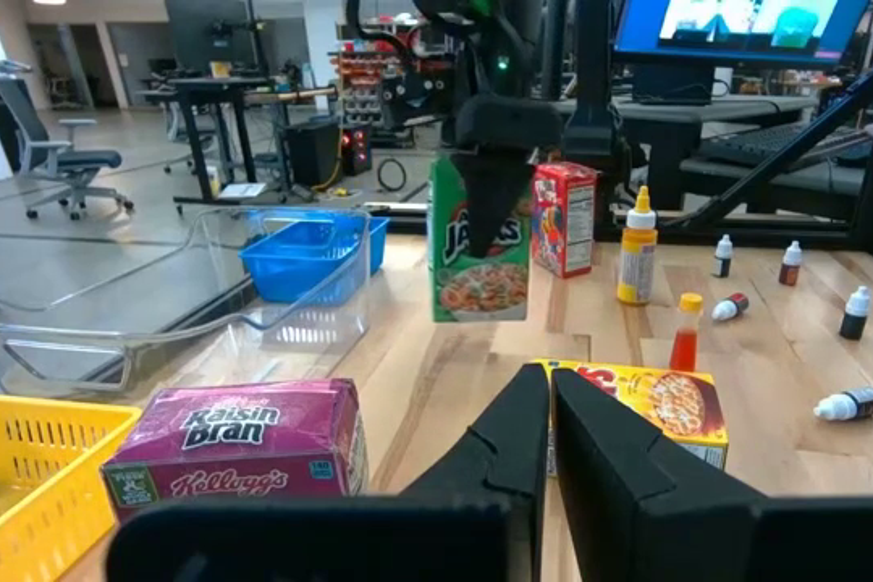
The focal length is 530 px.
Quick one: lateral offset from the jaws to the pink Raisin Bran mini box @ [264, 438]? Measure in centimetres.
9.1 cm to the left.

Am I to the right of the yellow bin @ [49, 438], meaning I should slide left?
Yes.

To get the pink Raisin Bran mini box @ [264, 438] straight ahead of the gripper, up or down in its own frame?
Down.

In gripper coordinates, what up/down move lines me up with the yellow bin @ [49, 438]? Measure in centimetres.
14.2 cm down.

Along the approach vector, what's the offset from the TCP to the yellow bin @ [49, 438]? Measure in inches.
About 7.1 in.

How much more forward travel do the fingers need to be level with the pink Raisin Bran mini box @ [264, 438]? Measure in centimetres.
About 5.3 cm.

